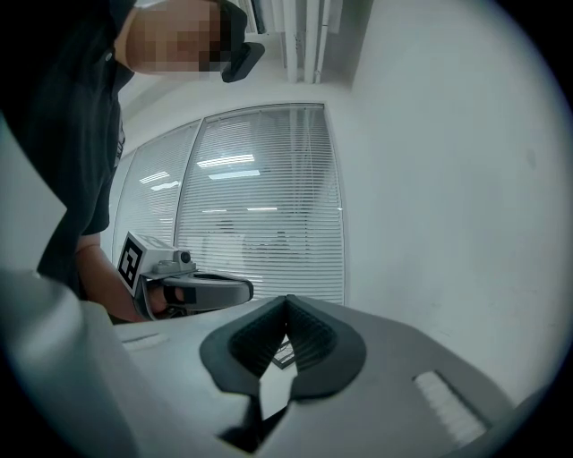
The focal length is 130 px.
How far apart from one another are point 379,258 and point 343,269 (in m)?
0.215

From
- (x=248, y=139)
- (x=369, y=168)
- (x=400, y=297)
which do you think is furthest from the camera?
(x=248, y=139)

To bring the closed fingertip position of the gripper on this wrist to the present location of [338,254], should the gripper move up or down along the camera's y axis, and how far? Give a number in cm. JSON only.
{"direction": "down", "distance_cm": 10.2}

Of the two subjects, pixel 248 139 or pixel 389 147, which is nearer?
pixel 389 147

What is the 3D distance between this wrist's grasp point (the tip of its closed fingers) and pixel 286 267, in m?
0.660

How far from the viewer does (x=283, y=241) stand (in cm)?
76.7

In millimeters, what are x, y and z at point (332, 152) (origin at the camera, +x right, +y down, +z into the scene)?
(320, -509, 828)

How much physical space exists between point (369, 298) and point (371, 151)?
0.946 metres

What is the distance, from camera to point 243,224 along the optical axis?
2.621 ft

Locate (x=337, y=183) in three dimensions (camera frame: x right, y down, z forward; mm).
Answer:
(323, -268, 786)

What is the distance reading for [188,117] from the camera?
3.290ft

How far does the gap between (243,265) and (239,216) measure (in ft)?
0.964

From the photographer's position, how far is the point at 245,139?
35.56 inches

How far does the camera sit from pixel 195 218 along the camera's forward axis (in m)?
0.828

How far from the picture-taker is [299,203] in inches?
31.19

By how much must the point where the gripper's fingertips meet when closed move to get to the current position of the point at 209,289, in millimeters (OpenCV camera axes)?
(-69, 10, 12)

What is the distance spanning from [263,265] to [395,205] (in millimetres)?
831

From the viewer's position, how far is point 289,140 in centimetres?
87.1

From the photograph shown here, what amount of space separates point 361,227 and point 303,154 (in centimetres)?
59.7

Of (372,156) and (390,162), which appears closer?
(390,162)

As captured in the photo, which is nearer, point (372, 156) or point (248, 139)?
point (372, 156)

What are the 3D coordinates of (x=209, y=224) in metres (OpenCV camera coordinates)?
(-0.500, -0.020, 0.816)

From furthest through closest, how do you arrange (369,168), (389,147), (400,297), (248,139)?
(248,139) → (369,168) → (389,147) → (400,297)

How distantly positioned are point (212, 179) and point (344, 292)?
111.7cm

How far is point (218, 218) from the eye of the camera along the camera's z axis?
0.817m

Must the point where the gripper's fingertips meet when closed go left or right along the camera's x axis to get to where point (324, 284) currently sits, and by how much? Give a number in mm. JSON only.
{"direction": "right", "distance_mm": 224}

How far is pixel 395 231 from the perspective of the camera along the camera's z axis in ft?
2.074
